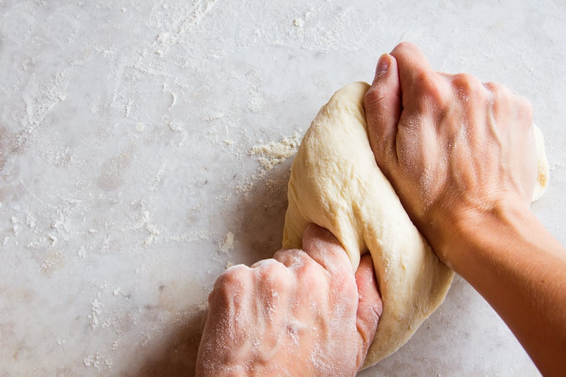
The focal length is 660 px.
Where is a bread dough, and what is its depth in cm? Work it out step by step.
Position in the image: (367, 218)
Edges: (317, 116), (419, 324)
Apparent span = sqrt((419 - 317)**2 + (324 - 116)**2) = 232 px
True span ~ 15.5 cm
Depth = focal length * true span / apparent span = 660 * 15.5 / 232 = 44.1 cm
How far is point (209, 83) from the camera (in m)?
0.560
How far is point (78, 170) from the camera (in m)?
0.538
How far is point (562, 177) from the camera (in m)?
0.527
